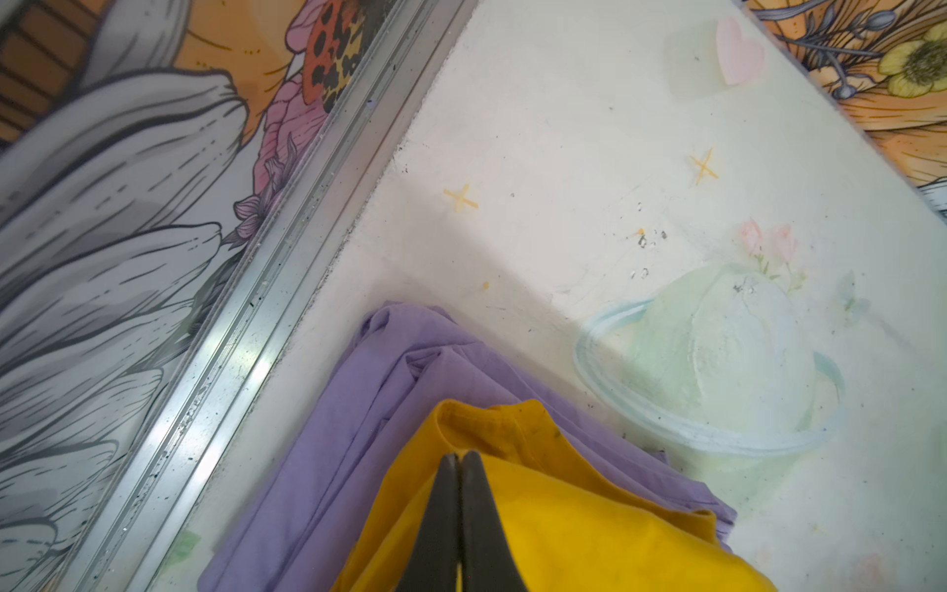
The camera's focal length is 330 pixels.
If the hand keeps moving straight where it points, how far until the fingertips are level with the cloth seen at 412,362 (cm)?
7.3 cm

Camera view: the cloth seen at 412,362 left or right of the gripper?
Left

